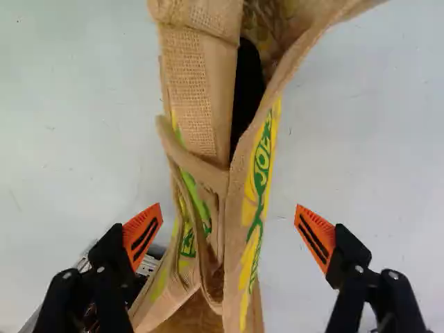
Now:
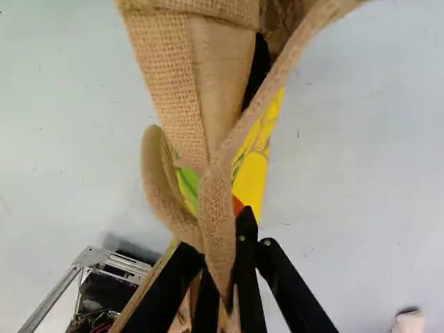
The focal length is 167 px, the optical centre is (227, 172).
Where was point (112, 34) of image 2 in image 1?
[121, 38]
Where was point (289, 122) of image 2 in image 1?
[286, 120]
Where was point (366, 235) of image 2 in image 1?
[361, 228]
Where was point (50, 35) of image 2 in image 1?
[62, 39]
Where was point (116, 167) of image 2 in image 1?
[123, 163]
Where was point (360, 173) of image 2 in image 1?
[353, 168]
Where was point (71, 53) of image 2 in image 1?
[82, 56]
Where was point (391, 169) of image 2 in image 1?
[383, 164]
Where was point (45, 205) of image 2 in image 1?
[54, 200]
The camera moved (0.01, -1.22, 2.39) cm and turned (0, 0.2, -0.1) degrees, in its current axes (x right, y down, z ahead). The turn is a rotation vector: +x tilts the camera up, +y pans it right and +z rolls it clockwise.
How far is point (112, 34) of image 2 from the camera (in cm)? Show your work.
Same point in image 1: (121, 38)
Lens distortion: small
With the camera's turn undone = (121, 38) rotated by (0, -0.2, 0.1) degrees = (120, 38)
Shift in x = 120 - 112 = 8 px, too small to triangulate
Depth ≈ 28.6 cm
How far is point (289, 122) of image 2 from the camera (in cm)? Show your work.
Same point in image 1: (286, 120)
Lens distortion: small
With the camera's turn undone = (286, 120) rotated by (0, -0.2, 0.1) degrees = (285, 120)
Shift in x = 285 - 289 = -4 px, too small to triangulate
Depth ≈ 34.7 cm
